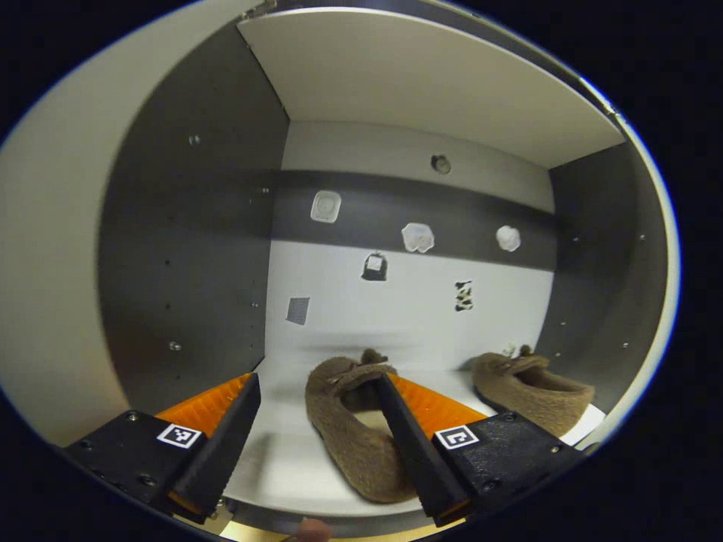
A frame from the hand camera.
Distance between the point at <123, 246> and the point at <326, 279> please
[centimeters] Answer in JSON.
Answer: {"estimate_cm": 25.2}
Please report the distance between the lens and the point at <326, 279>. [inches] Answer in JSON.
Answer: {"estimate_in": 12.4}
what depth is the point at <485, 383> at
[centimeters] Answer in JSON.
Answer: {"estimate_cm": 25.0}
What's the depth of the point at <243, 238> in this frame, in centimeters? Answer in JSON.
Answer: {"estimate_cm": 22.0}
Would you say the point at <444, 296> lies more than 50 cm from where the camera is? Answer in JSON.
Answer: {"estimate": false}
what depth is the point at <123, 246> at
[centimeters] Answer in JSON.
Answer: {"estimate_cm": 7.2}
